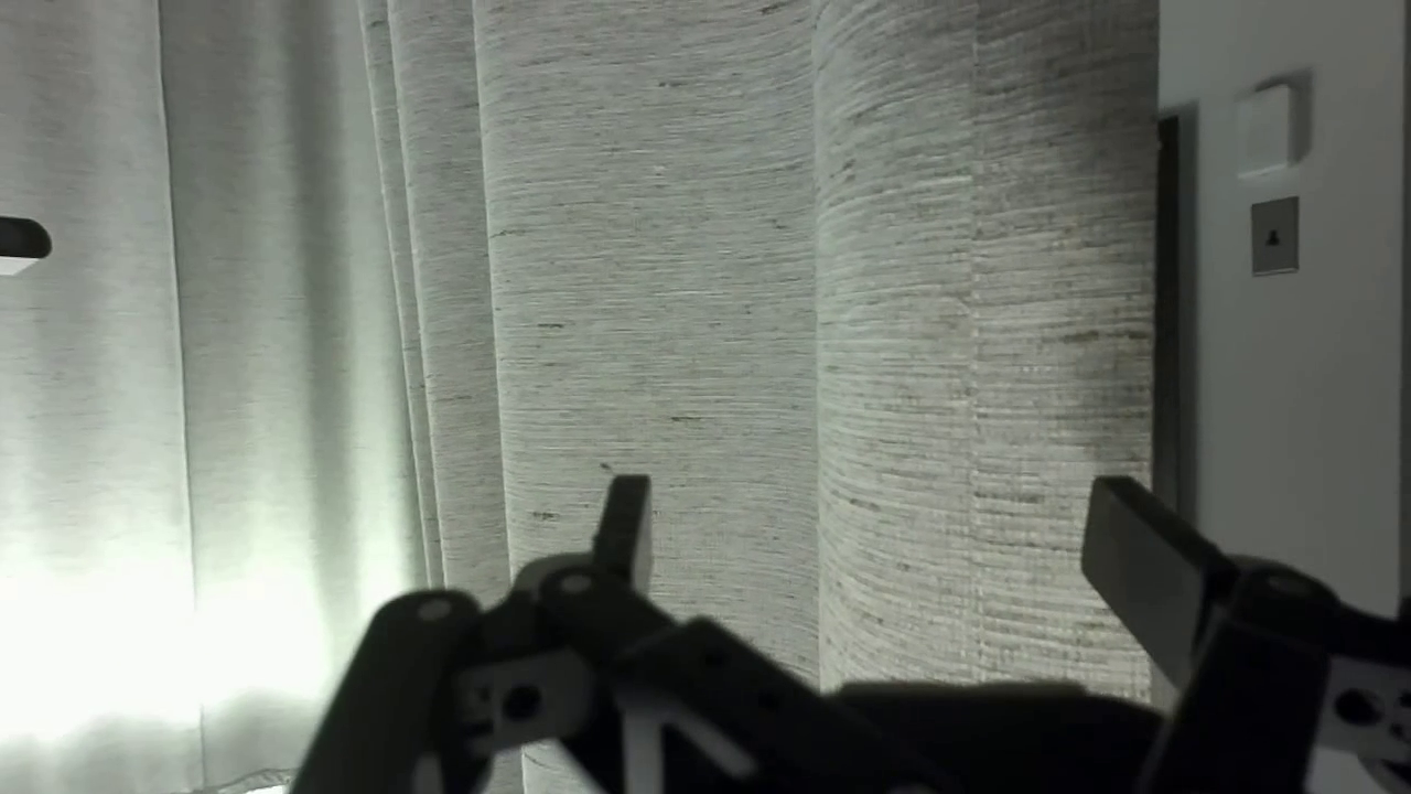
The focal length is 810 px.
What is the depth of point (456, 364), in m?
0.459
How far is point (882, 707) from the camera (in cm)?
9.3
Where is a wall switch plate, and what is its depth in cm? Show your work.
Location: (1271, 213)
Edges: (1274, 200), (1277, 272)
Size in pixels = sqrt((1277 - 1274)^2 + (272 - 200)^2) = 72 px
Real size: about 9.7 cm
Distance = focal length * real size / size in pixels = 810 * 9.7 / 72 = 109.1 cm
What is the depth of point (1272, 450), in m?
1.142
